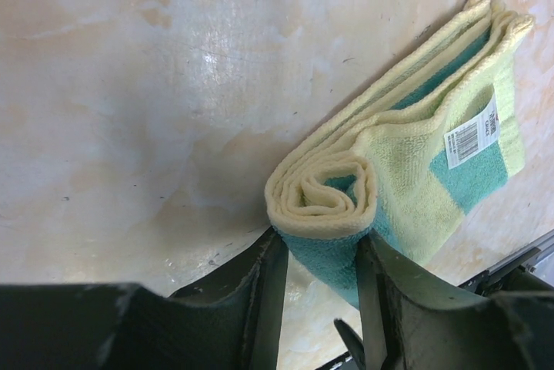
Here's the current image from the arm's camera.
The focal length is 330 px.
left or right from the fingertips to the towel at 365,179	right
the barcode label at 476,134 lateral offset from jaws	right: 86 millimeters
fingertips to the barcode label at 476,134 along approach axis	57 millimeters
